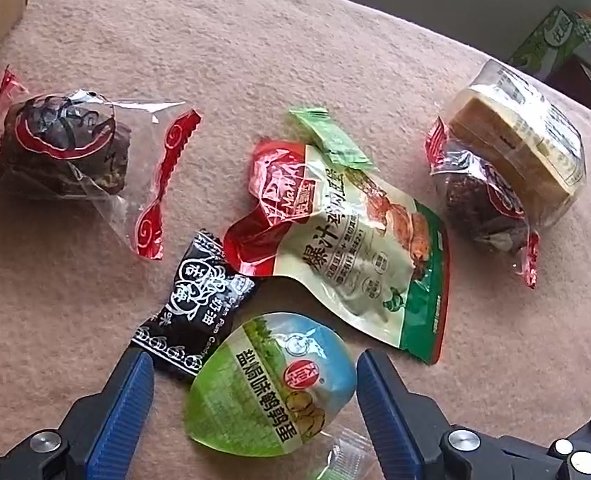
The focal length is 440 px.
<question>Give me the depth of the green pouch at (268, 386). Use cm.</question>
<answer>11.4 cm.</answer>
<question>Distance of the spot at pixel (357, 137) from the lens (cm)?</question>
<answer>The camera is 20.3 cm from the spot at pixel (357, 137).</answer>
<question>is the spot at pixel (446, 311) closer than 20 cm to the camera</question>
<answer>yep</answer>
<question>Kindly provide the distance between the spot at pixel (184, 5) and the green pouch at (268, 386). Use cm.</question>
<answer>Estimated: 19.6 cm.</answer>
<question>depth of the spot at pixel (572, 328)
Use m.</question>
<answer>Somewhere near 0.209 m.</answer>
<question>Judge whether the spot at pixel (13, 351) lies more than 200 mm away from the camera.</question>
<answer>nope</answer>
